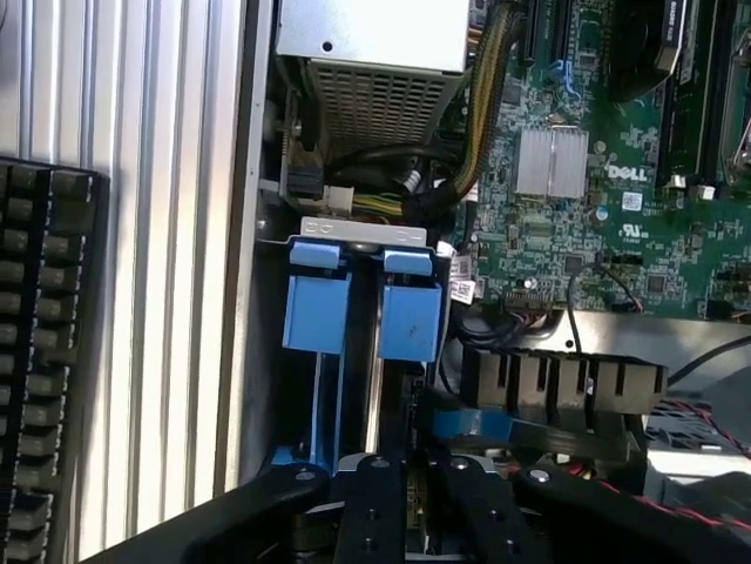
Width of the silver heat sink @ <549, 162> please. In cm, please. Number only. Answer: 4.5
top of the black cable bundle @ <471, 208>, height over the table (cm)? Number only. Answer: 8.7
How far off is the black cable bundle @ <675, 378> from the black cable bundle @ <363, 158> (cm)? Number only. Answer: 23.7
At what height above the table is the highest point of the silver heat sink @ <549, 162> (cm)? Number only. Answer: 4.8
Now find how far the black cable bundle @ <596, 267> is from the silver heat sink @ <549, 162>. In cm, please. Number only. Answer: 7.4
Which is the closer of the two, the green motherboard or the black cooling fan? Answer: black cooling fan
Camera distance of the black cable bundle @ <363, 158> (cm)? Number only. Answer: 22.1
